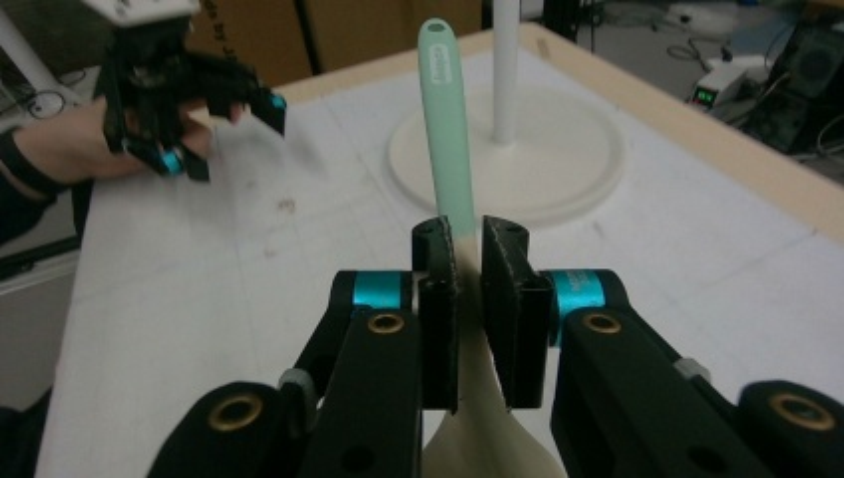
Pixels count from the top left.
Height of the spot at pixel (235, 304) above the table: 0.0cm
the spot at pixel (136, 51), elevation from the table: 12.6cm
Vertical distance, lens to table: 23.4cm
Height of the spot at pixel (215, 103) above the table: 6.2cm
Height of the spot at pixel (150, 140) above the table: 8.0cm
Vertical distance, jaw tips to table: 14.9cm
